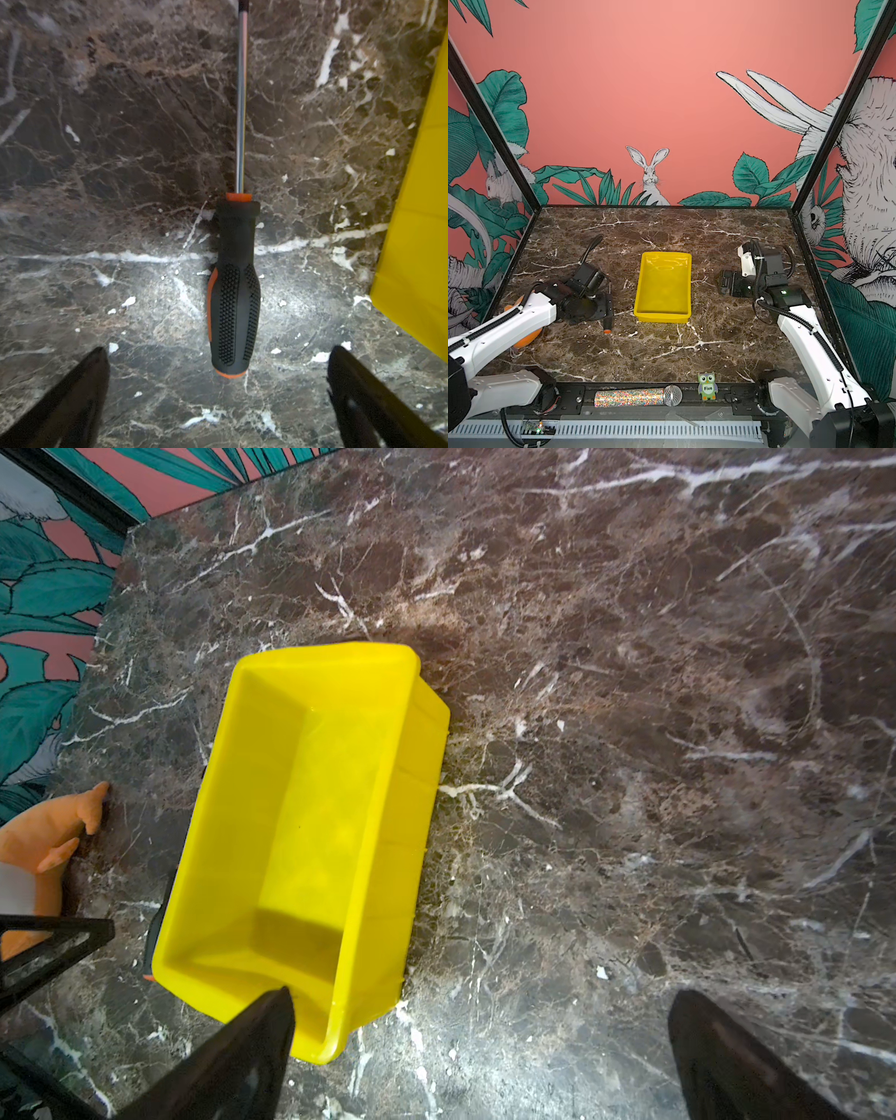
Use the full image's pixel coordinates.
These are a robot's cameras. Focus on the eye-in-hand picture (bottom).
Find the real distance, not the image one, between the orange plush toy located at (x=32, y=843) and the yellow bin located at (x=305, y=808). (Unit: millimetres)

385 millimetres

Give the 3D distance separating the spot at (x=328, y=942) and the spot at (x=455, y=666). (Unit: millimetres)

233 millimetres

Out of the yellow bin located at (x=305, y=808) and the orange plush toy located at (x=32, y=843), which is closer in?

the yellow bin

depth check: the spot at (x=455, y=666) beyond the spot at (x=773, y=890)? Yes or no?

yes

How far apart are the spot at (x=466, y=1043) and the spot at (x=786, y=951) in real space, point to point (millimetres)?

195 millimetres

